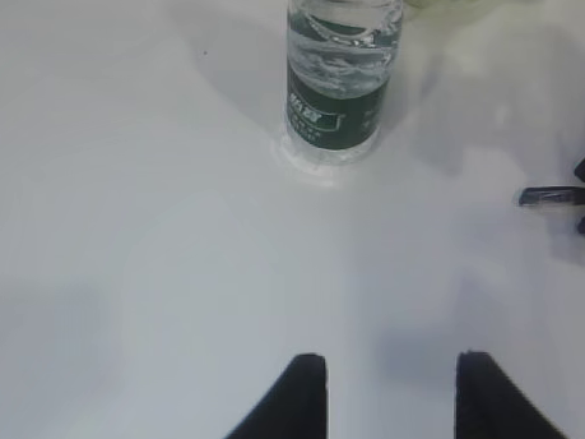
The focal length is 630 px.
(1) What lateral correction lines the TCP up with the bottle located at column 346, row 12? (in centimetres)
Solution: left by 2.0 cm
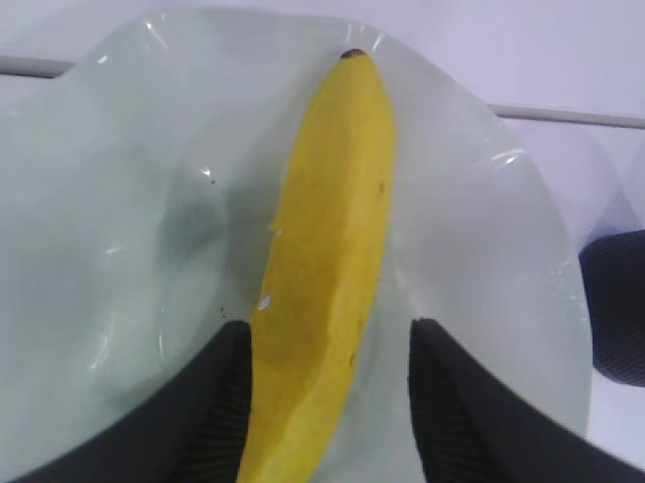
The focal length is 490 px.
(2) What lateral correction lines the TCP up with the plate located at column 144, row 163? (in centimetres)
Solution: left by 6.2 cm
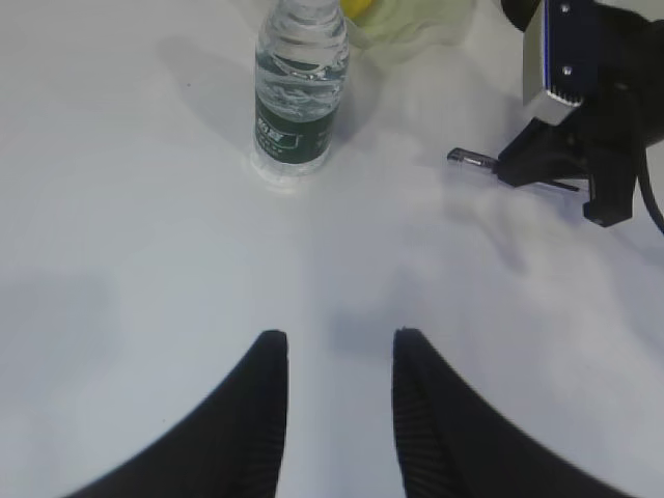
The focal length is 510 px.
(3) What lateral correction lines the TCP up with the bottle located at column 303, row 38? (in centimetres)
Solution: left by 1.9 cm
